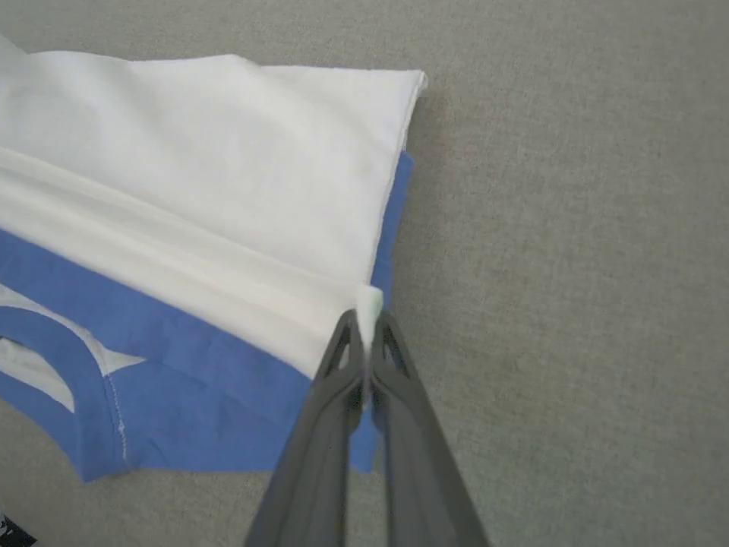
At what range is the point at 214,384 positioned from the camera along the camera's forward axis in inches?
6.50

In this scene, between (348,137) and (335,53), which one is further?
(335,53)

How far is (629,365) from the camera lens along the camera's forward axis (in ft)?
0.499

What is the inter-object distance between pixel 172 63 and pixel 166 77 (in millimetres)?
12

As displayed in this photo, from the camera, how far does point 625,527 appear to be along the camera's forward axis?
13.4 cm

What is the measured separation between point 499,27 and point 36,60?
31.6cm

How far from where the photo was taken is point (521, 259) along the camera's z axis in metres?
0.174

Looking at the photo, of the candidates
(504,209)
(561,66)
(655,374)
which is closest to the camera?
(655,374)

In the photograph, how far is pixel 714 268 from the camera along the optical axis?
16.1cm

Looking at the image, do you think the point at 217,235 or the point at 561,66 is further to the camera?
the point at 561,66

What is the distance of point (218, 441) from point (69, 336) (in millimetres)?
99

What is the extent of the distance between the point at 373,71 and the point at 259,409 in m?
0.183

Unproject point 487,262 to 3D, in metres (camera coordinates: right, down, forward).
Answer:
(0.058, -0.005, 0.176)

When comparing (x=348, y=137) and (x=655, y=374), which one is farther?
(x=348, y=137)

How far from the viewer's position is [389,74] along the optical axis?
0.204 metres

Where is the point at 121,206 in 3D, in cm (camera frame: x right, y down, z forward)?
(-12.3, -3.4, 18.9)

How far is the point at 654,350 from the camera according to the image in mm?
153

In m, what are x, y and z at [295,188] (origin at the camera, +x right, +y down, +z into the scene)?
(-0.034, -0.042, 0.185)

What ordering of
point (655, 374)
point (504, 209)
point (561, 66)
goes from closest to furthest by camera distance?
point (655, 374) → point (504, 209) → point (561, 66)

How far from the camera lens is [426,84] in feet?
0.726

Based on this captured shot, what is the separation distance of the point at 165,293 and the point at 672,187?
0.815ft

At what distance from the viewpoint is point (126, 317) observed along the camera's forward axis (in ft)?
0.600

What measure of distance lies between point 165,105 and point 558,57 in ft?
0.781
